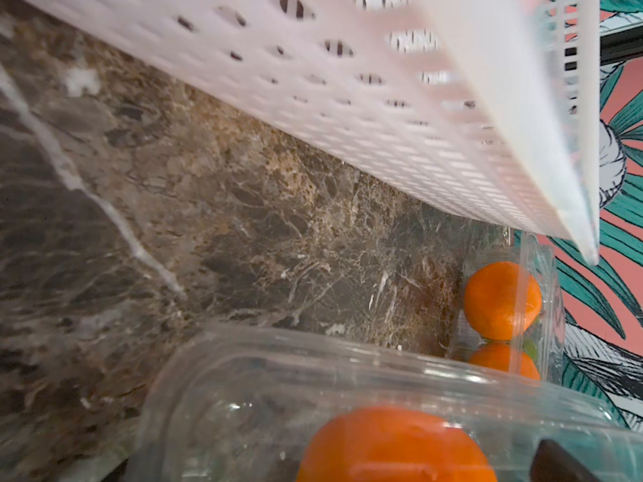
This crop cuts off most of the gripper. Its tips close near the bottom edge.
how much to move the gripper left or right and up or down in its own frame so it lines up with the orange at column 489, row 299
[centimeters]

Move 12.1 cm to the right and 8.7 cm down.

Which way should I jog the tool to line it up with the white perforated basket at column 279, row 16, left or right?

Hmm, left.

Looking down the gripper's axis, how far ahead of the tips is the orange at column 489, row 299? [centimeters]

That'd be 19.7 cm.

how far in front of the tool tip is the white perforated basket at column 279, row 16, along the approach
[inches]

0.5 in ahead.

